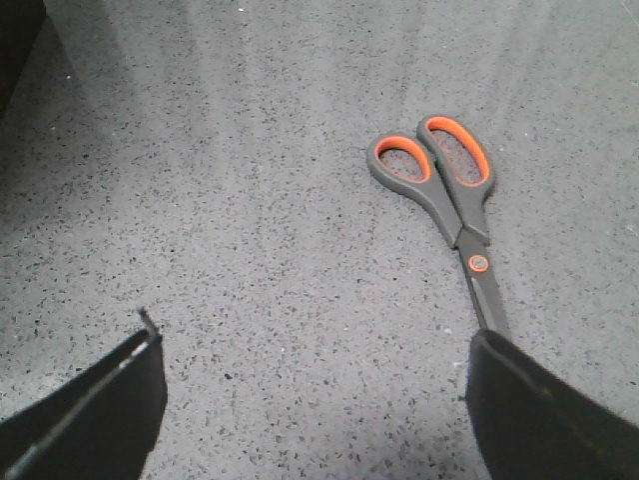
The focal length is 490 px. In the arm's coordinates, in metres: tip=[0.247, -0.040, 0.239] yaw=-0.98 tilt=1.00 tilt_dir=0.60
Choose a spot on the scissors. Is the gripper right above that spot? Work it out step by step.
Scissors: at (453, 200)
Spot straight below the gripper: (330, 474)
Offset right in the picture ~ 0.081 m
Offset up in the picture ~ 0.151 m
Picture right, in the arm's axes = (cos(yaw), sin(yaw)) = (cos(-0.98), sin(-0.98)) = (0.557, -0.830)
Picture up, in the arm's axes = (-sin(yaw), cos(yaw)) = (0.830, 0.557)
Move = offset right * picture right + offset up * picture up = 0.081 * (0.557, -0.830) + 0.151 * (0.830, 0.557) = (0.170, 0.017) m
Goal = tip + move = (0.247, -0.040) + (0.170, 0.017) = (0.417, -0.023) m
Distance to move = sqrt(0.170**2 + 0.017**2) = 0.171 m
Lined up (within 0.02 m)? 0.171 >= 0.02, so no
